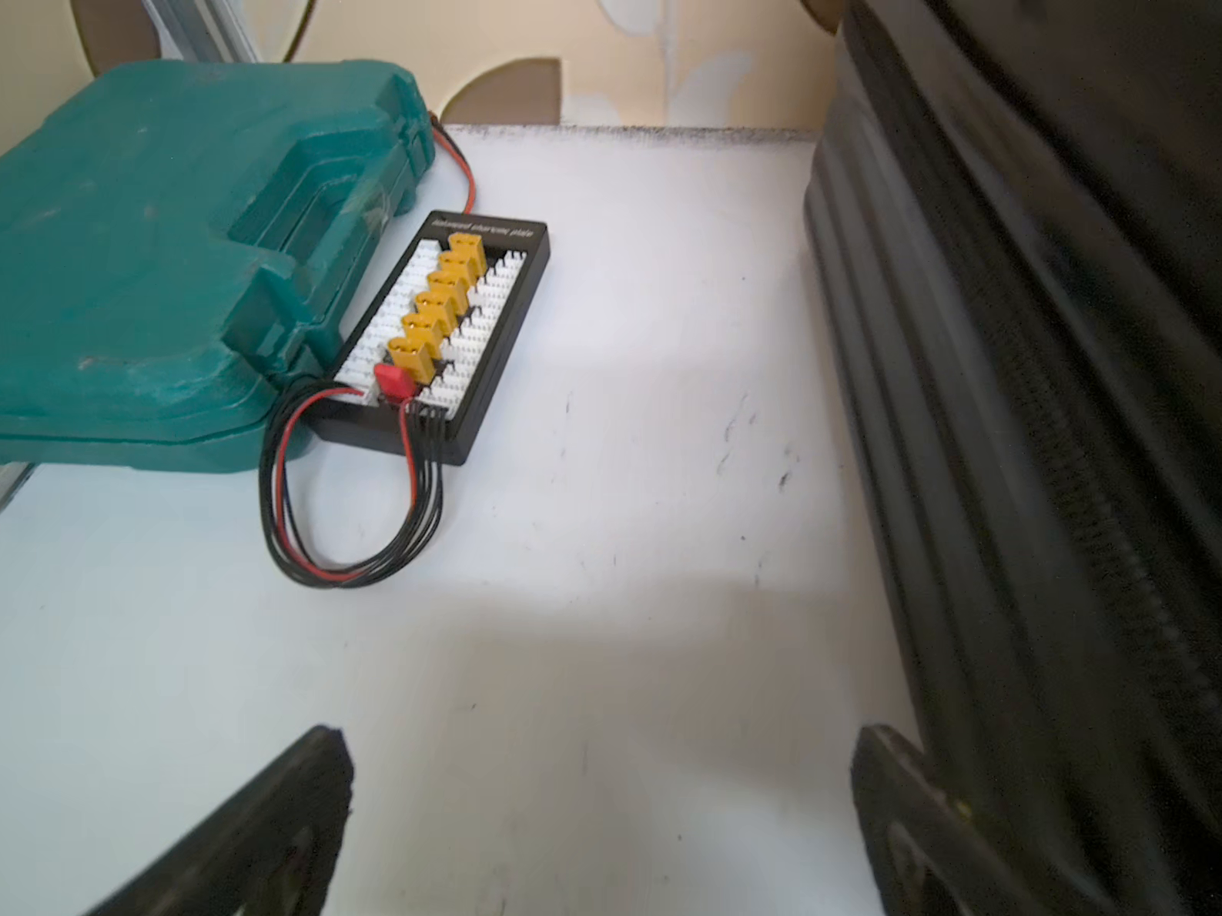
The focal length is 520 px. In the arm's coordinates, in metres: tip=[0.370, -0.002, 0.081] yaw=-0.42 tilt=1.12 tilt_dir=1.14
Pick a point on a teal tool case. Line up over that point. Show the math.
Teal tool case: pixel (97, 312)
Spot straight below the gripper: (599, 797)
Error right in the picture ≈ -0.179 m
Error up in the picture ≈ 0.134 m
Picture right, in the arm's axes = (cos(yaw), sin(yaw)) = (cos(-0.42), sin(-0.42)) = (0.913, -0.408)
Picture up, in the arm's axes = (-sin(yaw), cos(yaw)) = (0.408, 0.913)
Move = error right × picture right + error up × picture up = -0.179 × (0.913, -0.408) + 0.134 × (0.408, 0.913) = (-0.109, 0.195) m
Target = tip + move = (0.370, -0.002) + (-0.109, 0.195) = (0.261, 0.193) m
Length of the move = √((-0.109)² + 0.195²) = 0.223 m
Lined up to begin with (within 0.02 m)? 0.223 ≥ 0.02, so no
